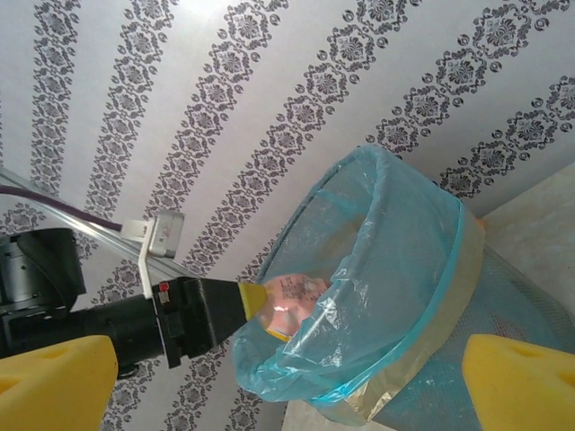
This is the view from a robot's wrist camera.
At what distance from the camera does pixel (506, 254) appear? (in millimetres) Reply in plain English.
I'd say 499 millimeters.
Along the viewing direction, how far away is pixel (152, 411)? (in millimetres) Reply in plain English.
The camera is 742 millimeters from pixel (152, 411).
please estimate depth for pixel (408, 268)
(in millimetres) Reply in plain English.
Its depth is about 246 millimeters.
